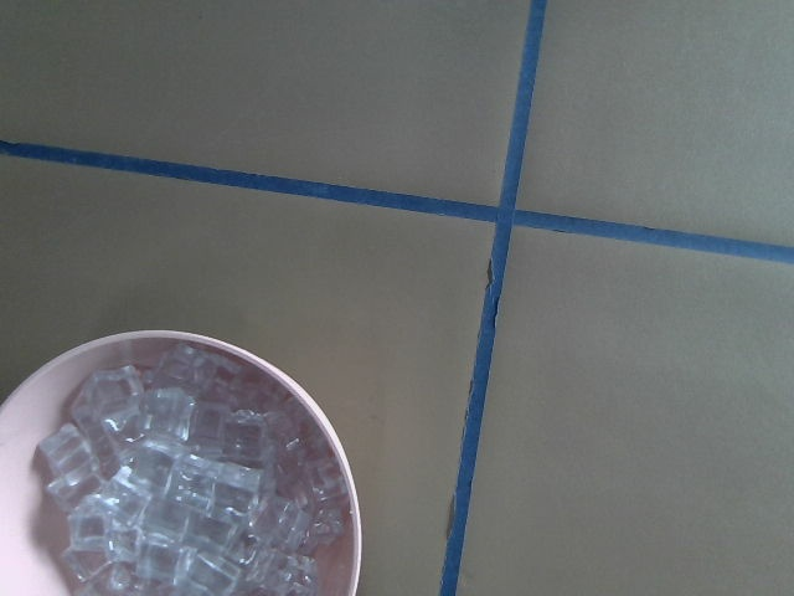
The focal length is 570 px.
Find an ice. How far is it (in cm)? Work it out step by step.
Position in the image: (166, 409)
Edges: (140, 406), (190, 415)
Apparent size = sqrt((190 - 140)^2 + (415 - 406)^2) = 51 px
Physical size: about 2.8 cm
Distance = focal length * physical size / apparent size = 570 * 2.8 / 51 = 31.3 cm
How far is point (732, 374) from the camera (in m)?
0.358
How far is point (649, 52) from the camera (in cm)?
36.4
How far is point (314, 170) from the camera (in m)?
0.377
